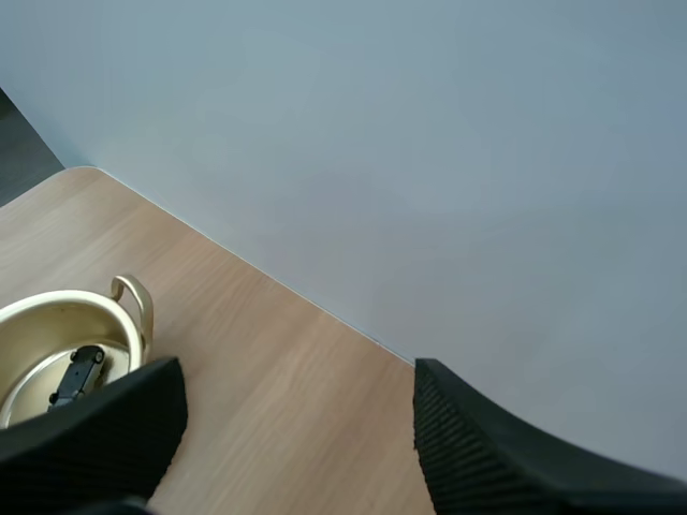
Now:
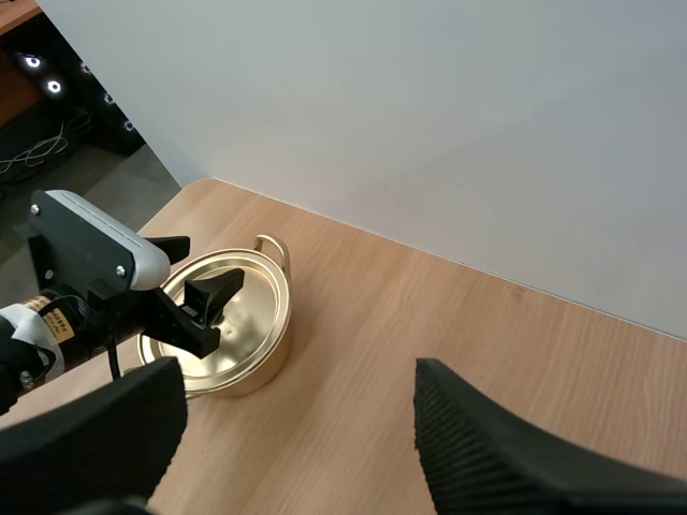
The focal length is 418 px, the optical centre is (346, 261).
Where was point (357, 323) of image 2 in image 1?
[235, 403]
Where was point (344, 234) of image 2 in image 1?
[242, 275]
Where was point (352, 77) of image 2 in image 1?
[253, 105]
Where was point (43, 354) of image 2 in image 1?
out of view
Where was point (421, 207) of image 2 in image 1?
[333, 274]
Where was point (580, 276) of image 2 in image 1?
[506, 395]
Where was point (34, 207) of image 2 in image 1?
out of view
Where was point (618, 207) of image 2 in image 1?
[568, 351]
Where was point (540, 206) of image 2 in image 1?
[474, 319]
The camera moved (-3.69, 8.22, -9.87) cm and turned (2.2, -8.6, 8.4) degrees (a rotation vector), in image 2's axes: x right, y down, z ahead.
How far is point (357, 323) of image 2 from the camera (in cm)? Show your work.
In image 1: (235, 403)
Lens distortion: small
Corrected for the turn = (235, 403) rotated by (-2.2, 8.6, -8.4) degrees = (321, 427)
Parallax in y = 427 − 323 = 104 px
Pixels from centre = 427 − 261 = 166 px
Depth = (focal length × move down − pixels from centre × move ahead) / parallax = (418 × 8.22 − 166 × (-9.87)) / 104 = (3435.96 − (-1638.42)) / 104 = 5074.38 / 104 = 48.8 cm
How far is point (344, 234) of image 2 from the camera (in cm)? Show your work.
In image 1: (242, 275)
Lens distortion: small
Corrected for the turn = (242, 275) rotated by (-2.2, 8.6, -8.4) degrees = (311, 301)
Parallax in y = 301 − 234 = 67 px
Pixels from centre = 301 − 261 = 40 px
Depth = (focal length × move down − pixels from centre × move ahead) / parallax = (418 × 8.22 − 40 × (-9.87)) / 67 = (3435.96 − (-394.8)) / 67 = 3830.76 / 67 = 57.2 cm
